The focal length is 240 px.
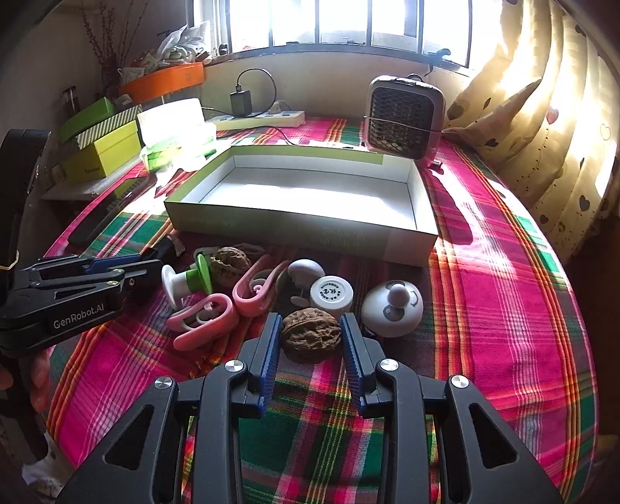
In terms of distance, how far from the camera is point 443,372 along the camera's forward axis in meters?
0.120

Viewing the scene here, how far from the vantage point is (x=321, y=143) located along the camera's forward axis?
1.230 feet

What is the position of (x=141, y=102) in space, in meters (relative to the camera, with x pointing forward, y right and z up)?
(0.446, -0.482, 0.459)

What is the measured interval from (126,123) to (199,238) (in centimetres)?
52.4

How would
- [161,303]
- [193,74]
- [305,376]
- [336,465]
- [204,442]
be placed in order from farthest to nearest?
[193,74] → [161,303] → [305,376] → [336,465] → [204,442]

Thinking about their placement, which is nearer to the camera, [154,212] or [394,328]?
[394,328]

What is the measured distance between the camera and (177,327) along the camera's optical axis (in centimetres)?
13.3

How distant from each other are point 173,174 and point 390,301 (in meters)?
0.335

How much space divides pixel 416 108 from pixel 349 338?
0.312 meters

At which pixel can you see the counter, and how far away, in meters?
[504,310], 0.145 meters

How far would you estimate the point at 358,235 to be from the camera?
0.567 feet

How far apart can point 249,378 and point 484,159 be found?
23.88 inches

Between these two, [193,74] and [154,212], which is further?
[193,74]

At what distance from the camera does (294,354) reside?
10.3cm

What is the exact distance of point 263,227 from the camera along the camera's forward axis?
0.616 ft

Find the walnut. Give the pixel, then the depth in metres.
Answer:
(310, 334), 0.102 metres

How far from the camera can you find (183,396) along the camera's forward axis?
64mm

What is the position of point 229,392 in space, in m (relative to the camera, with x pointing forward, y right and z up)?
(0.065, -0.025, -0.042)

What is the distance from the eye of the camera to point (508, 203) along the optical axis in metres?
0.265

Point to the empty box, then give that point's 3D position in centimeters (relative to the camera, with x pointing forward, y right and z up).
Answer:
(302, 229), at (18.0, -0.4, 2.4)
